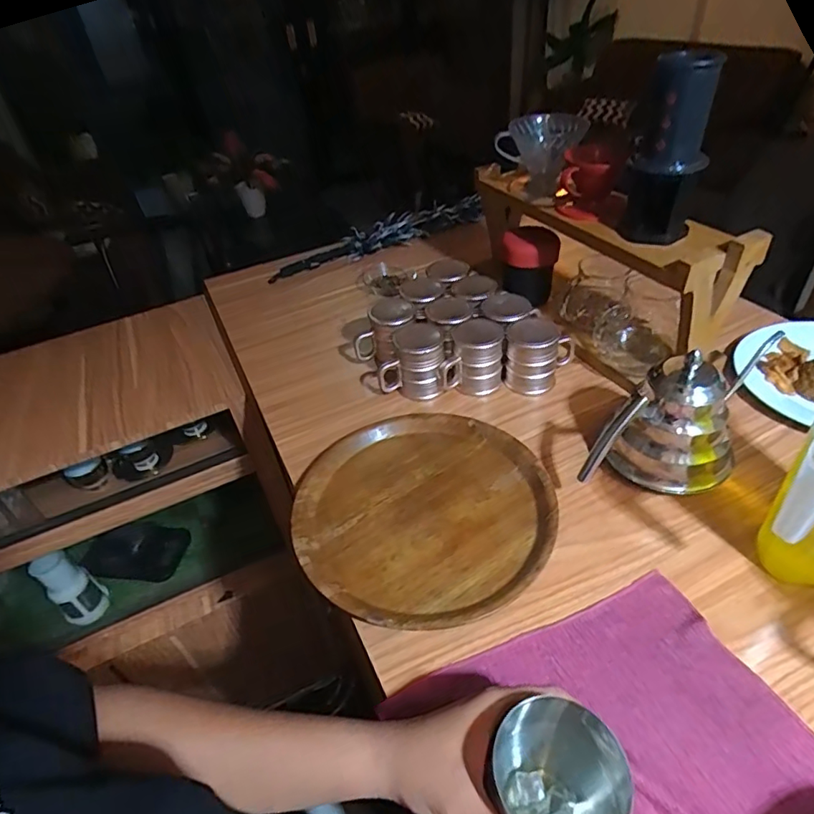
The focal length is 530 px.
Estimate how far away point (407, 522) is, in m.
0.60
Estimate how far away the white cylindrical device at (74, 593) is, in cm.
103.7
